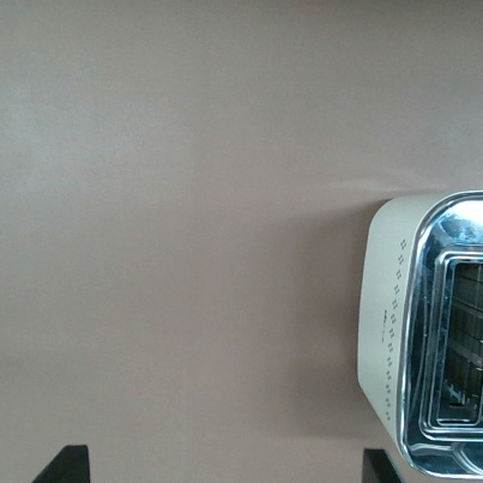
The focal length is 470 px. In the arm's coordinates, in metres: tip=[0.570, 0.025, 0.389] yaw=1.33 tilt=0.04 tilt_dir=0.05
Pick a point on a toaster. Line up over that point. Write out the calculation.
Toaster: at (477, 281)
Going straight down, the gripper lands at: (245, 291)
Offset right in the image: about 0.197 m
Offset up in the image: about 0.030 m
Image right, in the arm's axes = (cos(yaw), sin(yaw)) = (cos(1.33), sin(1.33)) = (0.238, 0.971)
Image up, in the arm's axes = (-sin(yaw), cos(yaw)) = (-0.971, 0.238)
Move = offset right * image right + offset up * image up = 0.197 * (0.238, 0.971) + 0.030 * (-0.971, 0.238) = (0.018, 0.198) m
New position = tip + move = (0.570, 0.025) + (0.018, 0.198) = (0.588, 0.223) m
Distance to move = sqrt(0.018^2 + 0.198^2) = 0.199 m
Lined up before the move (within 0.02 m)? 0.199 >= 0.02, so no
